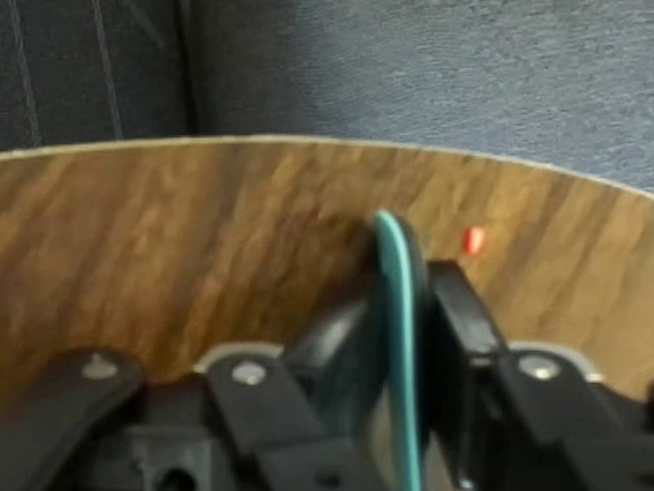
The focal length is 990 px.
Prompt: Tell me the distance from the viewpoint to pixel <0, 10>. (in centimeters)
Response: The camera is 112 cm from pixel <0, 10>.

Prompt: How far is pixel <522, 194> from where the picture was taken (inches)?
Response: I'd say 8 in.

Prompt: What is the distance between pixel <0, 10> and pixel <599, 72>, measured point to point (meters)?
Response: Estimated: 0.70 m.

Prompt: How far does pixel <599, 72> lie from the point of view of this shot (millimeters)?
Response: Estimated at 1158 mm.

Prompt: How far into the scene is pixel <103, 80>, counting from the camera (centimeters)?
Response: It's about 120 cm away.

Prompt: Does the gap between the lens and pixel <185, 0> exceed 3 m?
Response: no

